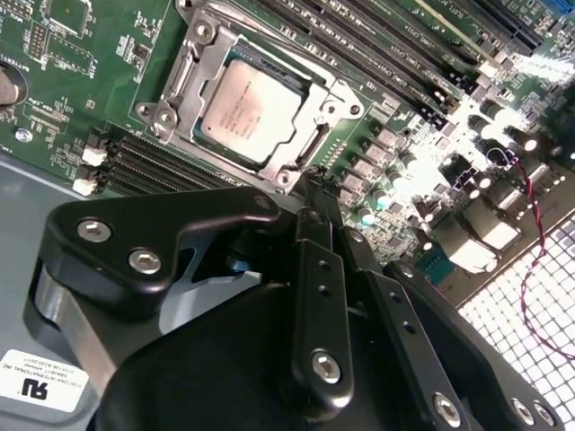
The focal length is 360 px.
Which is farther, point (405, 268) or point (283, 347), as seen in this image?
point (405, 268)

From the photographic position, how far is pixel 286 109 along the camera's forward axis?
0.584ft

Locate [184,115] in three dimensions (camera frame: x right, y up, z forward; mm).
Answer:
(-52, 50, 179)

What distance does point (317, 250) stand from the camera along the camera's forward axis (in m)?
0.099

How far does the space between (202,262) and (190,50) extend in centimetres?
11.1

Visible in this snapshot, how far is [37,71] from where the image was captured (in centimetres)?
17.4

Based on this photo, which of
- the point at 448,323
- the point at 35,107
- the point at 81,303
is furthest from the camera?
the point at 35,107

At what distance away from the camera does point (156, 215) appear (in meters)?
0.085

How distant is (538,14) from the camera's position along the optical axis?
162mm

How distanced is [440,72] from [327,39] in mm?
58

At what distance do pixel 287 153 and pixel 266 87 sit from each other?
36 millimetres

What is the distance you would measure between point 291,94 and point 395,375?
13.9 cm

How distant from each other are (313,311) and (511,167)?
0.185 m

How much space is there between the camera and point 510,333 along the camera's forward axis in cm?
18.1

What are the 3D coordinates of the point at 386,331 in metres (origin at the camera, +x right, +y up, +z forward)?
(0.023, -0.027, 0.080)

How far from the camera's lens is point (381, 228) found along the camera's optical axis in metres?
0.228

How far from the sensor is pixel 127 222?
3.11 inches

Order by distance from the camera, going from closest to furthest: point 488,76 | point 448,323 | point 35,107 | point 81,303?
1. point 81,303
2. point 448,323
3. point 488,76
4. point 35,107

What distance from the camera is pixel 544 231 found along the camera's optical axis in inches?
7.33

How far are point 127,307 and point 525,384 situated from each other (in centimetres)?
9.3

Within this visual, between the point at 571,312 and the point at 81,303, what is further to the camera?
the point at 571,312

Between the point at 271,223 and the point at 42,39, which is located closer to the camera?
the point at 271,223

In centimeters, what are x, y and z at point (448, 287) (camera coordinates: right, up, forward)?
(10.5, -4.8, 22.8)
